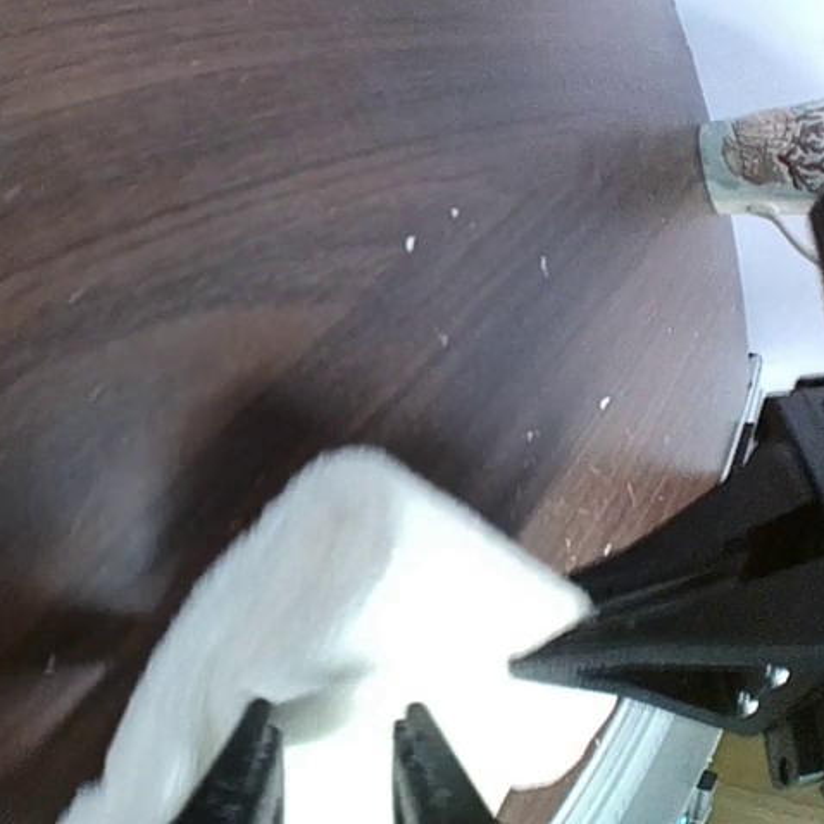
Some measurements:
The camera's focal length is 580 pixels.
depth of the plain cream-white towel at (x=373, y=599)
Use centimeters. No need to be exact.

10 centimetres

